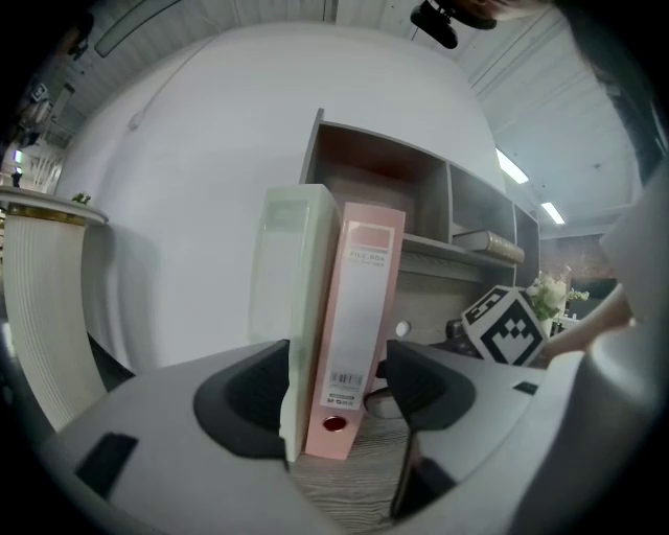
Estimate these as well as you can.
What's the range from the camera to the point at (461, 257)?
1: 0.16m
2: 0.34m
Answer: 2
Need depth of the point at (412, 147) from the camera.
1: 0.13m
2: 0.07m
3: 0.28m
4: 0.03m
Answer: 3
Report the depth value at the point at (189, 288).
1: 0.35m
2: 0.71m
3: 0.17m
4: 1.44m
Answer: 1
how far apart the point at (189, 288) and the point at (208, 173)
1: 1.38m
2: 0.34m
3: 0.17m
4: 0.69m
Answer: 2
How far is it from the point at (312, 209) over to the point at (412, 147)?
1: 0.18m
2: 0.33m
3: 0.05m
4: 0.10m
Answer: 2
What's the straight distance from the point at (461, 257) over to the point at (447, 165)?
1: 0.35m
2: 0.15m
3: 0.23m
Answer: 3
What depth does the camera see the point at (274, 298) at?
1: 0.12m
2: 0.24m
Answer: 1
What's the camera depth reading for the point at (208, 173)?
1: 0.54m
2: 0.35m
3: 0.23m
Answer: 2
